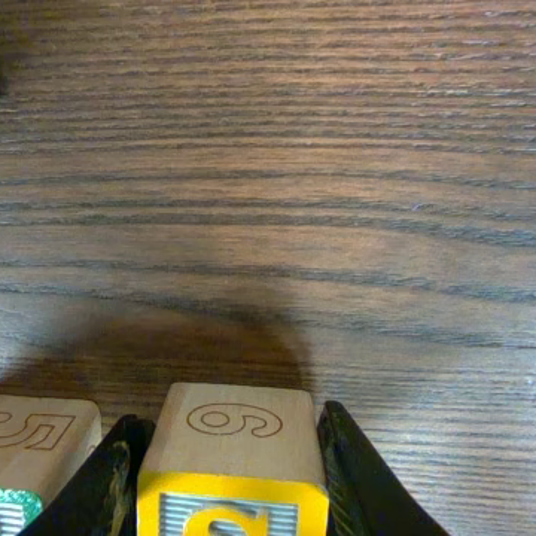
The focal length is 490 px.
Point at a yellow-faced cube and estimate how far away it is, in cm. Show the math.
Pixel: (234, 471)
Edge pixels: (145, 460), (320, 460)
Span in pixels = 320 - 145 = 175 px
Real span ~ 2.8 cm
Distance from the camera = focal length * real span / span in pixels = 490 * 2.8 / 175 = 7.8 cm
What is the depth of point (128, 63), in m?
0.092
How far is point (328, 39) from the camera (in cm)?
8.8
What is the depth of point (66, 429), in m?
0.097
